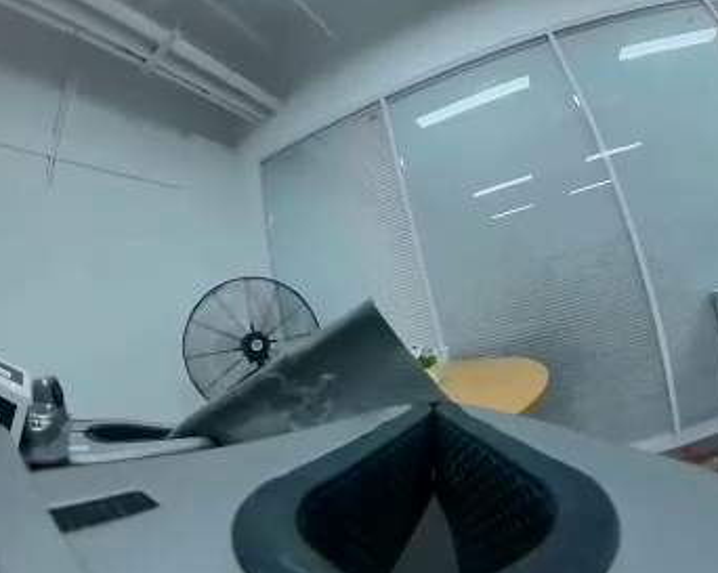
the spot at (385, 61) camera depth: 71.5 inches
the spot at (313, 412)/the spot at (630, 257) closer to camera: The spot at (313, 412)
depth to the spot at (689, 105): 35.3 inches
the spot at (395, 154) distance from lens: 70.3 inches
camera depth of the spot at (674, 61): 35.4 inches
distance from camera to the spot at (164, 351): 68.7 inches
